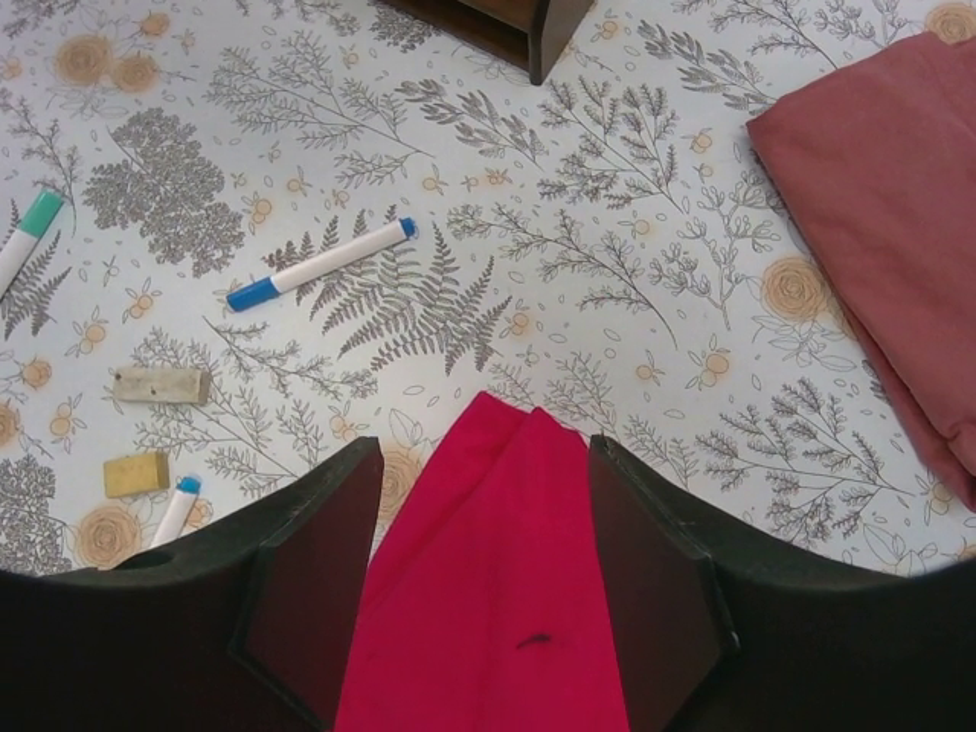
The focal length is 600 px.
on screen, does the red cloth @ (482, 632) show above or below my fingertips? below
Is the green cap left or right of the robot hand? left
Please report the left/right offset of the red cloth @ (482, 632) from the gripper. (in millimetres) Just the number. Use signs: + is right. -2
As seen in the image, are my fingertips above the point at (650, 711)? yes
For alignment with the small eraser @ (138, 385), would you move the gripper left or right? left
